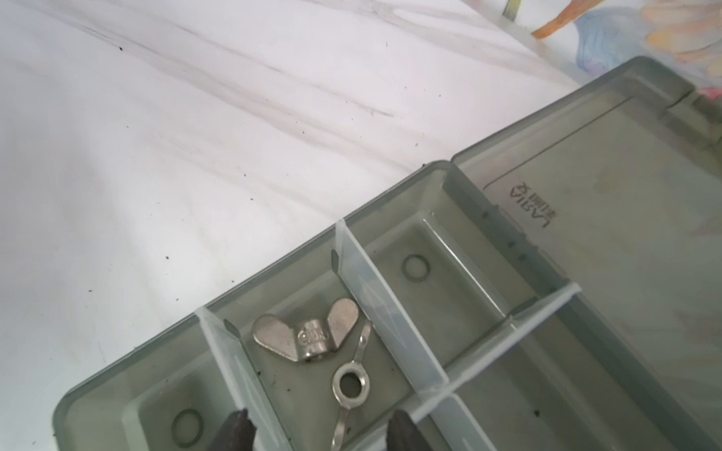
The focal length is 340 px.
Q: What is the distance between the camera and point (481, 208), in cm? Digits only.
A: 17.0
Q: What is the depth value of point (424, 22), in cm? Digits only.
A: 29.5
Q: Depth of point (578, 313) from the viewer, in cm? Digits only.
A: 15.0
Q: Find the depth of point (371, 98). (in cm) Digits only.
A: 25.6
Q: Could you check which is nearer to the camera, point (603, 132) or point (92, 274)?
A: point (92, 274)
